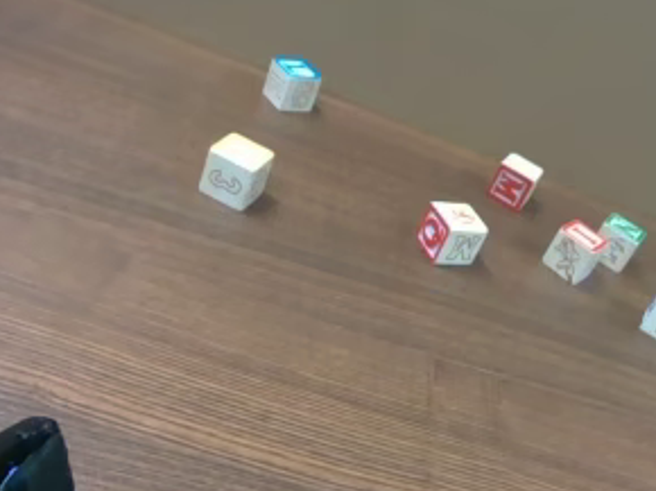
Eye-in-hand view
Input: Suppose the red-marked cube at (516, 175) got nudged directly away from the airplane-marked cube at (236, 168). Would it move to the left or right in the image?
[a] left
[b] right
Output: b
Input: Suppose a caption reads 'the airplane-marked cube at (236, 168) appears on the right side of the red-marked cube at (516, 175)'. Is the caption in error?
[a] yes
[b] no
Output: a
